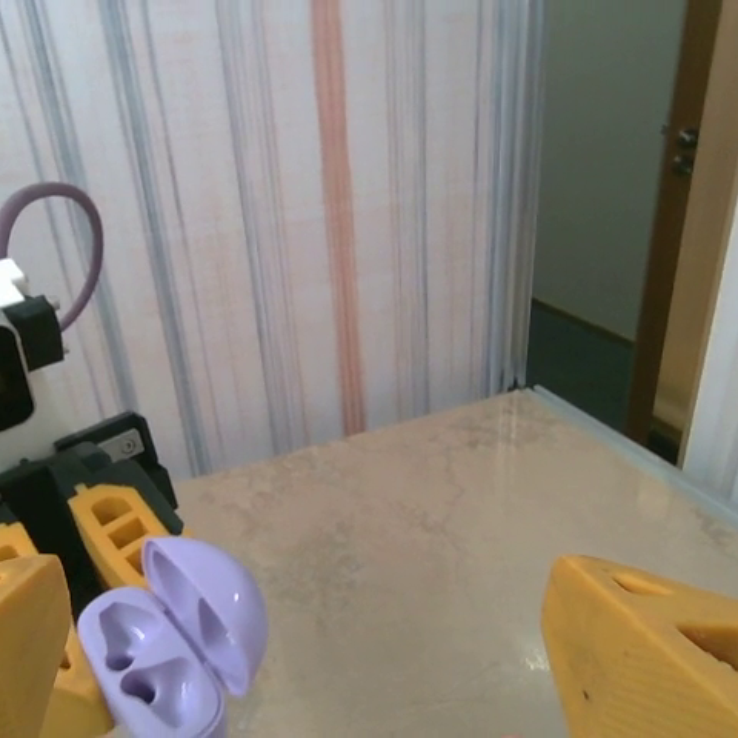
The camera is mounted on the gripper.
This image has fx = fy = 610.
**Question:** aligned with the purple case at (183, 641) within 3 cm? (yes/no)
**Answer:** No

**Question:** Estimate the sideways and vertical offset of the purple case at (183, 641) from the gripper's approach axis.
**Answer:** Shift 2.9 cm to the left and 5.2 cm down.

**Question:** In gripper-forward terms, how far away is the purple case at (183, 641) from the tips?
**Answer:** It's 3.1 cm.

